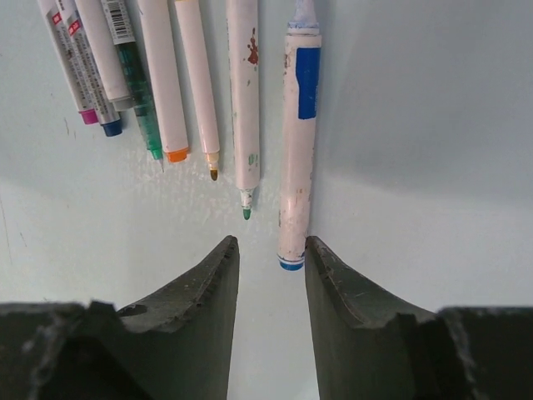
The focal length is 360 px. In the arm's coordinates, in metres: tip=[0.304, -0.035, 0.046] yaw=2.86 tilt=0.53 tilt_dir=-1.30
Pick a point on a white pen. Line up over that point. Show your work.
White pen: at (301, 57)
Spot straight below the gripper: (287, 214)
Offset right in the image ≈ 0.007 m
Offset up in the image ≈ 0.071 m
Image right, in the arm's axes = (cos(yaw), sin(yaw)) = (cos(2.86), sin(2.86)) = (-0.961, 0.278)
Image up, in the arm's axes = (-sin(yaw), cos(yaw)) = (-0.278, -0.961)
Move = offset right · image right + offset up · image up = 0.007 · (-0.961, 0.278) + 0.071 · (-0.278, -0.961) = (-0.026, -0.066) m
New position = tip + move = (0.304, -0.035) + (-0.026, -0.066) = (0.278, -0.101) m
Distance to move = √((-0.026)² + (-0.066)²) = 0.071 m
Lined up to begin with (within 0.02 m)? 0.071 ≥ 0.02, so no
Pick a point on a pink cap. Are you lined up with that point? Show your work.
Pink cap: at (88, 114)
Spot straight below the gripper: (287, 214)
Offset right in the image ≈ -0.109 m
Offset up in the image ≈ 0.042 m
Image right, in the arm's axes = (cos(yaw), sin(yaw)) = (cos(2.86), sin(2.86)) = (-0.961, 0.278)
Image up, in the arm's axes = (-sin(yaw), cos(yaw)) = (-0.278, -0.961)
Move = offset right · image right + offset up · image up = -0.109 · (-0.961, 0.278) + 0.042 · (-0.278, -0.961) = (0.093, -0.071) m
New position = tip + move = (0.304, -0.035) + (0.093, -0.071) = (0.397, -0.106) m
Distance to move = √(0.093² + (-0.071)²) = 0.117 m
Lined up (within 0.02 m)? 0.117 ≥ 0.02, so no
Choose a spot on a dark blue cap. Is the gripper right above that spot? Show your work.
Dark blue cap: at (113, 128)
Spot straight below the gripper: (287, 214)
Offset right in the image ≈ -0.097 m
Offset up in the image ≈ 0.036 m
Image right, in the arm's axes = (cos(yaw), sin(yaw)) = (cos(2.86), sin(2.86)) = (-0.961, 0.278)
Image up, in the arm's axes = (-sin(yaw), cos(yaw)) = (-0.278, -0.961)
Move = offset right · image right + offset up · image up = -0.097 · (-0.961, 0.278) + 0.036 · (-0.278, -0.961) = (0.083, -0.062) m
New position = tip + move = (0.304, -0.035) + (0.083, -0.062) = (0.387, -0.097) m
Distance to move = √(0.083² + (-0.062)²) = 0.104 m
Lined up (within 0.02 m)? 0.104 ≥ 0.02, so no
